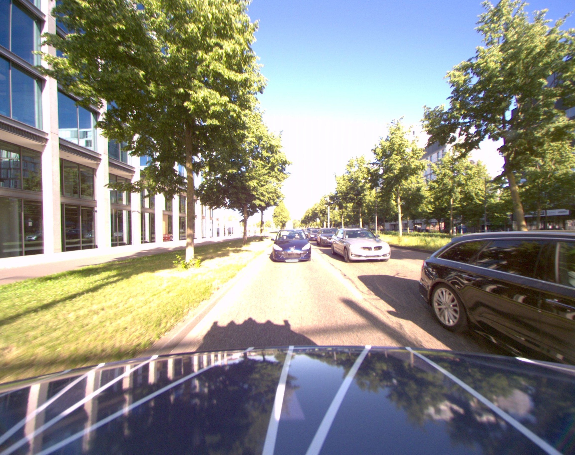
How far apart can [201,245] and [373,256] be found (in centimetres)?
1850

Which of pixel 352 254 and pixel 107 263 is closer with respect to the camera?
pixel 352 254

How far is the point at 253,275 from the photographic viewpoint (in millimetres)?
8033

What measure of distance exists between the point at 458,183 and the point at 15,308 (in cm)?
3489

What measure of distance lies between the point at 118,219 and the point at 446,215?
176ft

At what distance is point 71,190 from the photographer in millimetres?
27808

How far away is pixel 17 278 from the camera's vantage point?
810 cm

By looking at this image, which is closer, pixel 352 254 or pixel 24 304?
pixel 24 304

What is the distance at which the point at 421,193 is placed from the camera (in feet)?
124

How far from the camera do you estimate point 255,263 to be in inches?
402

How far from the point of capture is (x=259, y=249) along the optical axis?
1579cm

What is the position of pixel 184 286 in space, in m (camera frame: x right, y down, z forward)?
(-2.76, 1.59, 6.11)

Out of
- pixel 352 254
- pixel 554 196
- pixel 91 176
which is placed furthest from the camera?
pixel 554 196

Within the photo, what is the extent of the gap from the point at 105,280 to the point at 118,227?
17853 mm

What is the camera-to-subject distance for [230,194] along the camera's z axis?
1910cm

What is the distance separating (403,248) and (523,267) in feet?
46.0

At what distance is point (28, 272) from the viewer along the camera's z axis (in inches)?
360

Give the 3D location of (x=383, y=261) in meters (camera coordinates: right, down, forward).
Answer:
(3.90, 1.38, 9.07)

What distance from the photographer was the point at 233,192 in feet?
52.1

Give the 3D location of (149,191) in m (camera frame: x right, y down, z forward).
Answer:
(-5.68, -1.47, 9.53)

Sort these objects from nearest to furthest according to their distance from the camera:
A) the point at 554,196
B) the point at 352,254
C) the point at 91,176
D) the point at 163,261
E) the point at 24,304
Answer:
the point at 24,304 → the point at 352,254 → the point at 163,261 → the point at 91,176 → the point at 554,196

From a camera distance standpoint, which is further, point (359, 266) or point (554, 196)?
point (554, 196)

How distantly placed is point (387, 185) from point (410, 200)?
22194 mm
